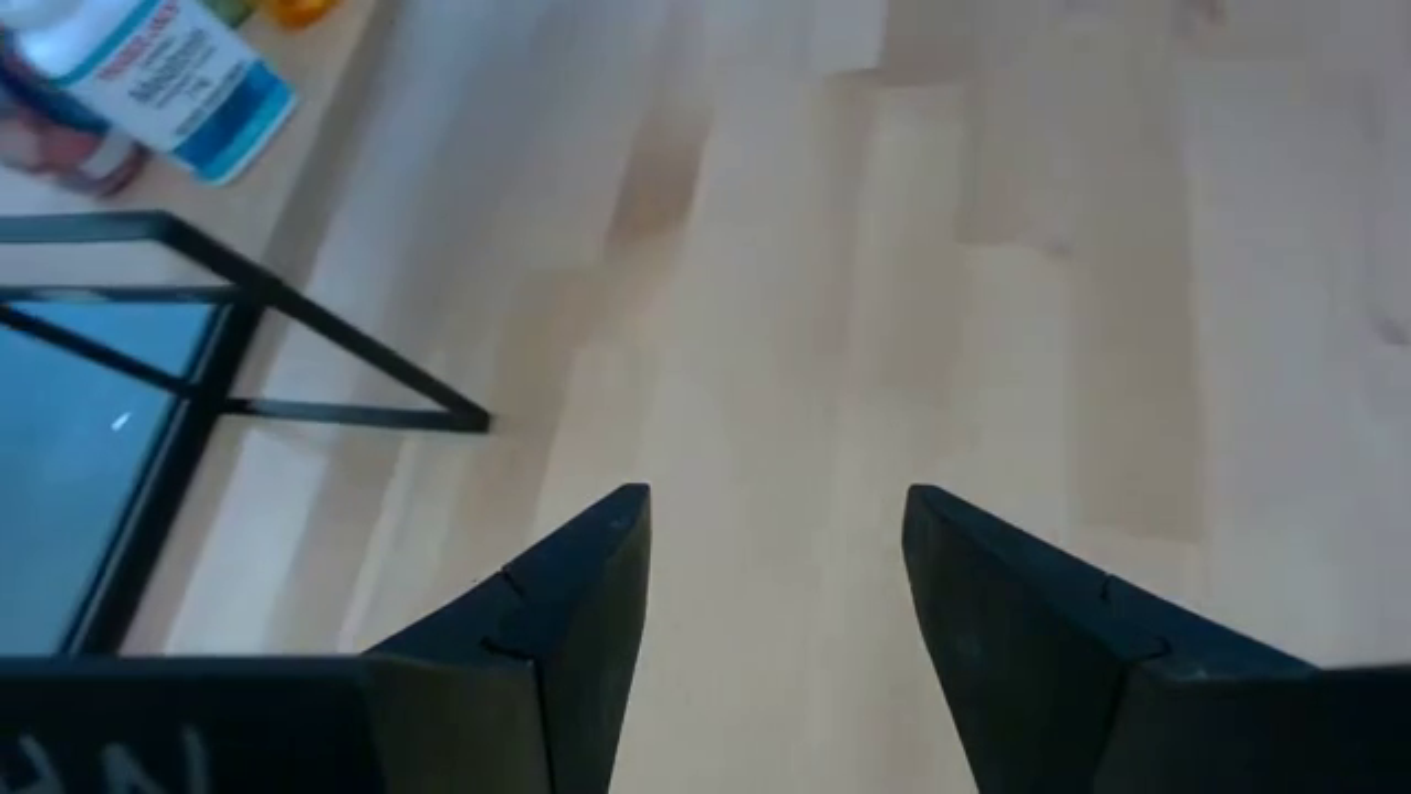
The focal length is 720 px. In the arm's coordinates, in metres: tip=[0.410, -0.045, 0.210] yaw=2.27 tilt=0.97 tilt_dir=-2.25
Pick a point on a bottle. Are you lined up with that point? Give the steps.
Bottle: pixel (144, 58)
Spot straight below the gripper: (885, 736)
Gap right in the image ≈ -0.192 m
Gap up in the image ≈ 0.174 m
Image right, in the arm's axes = (cos(yaw), sin(yaw)) = (cos(2.27), sin(2.27)) = (-0.644, 0.765)
Image up, in the arm's axes = (-sin(yaw), cos(yaw)) = (-0.765, -0.644)
Move = gap right × image right + gap up × image up = -0.192 × (-0.644, 0.765) + 0.174 × (-0.765, -0.644) = (-0.009, -0.259) m
Target = tip + move = (0.410, -0.045) + (-0.009, -0.259) = (0.401, -0.304) m
Distance to move = √((-0.009)² + (-0.259)²) = 0.259 m
Lined up (within 0.02 m)? 0.259 ≥ 0.02, so no
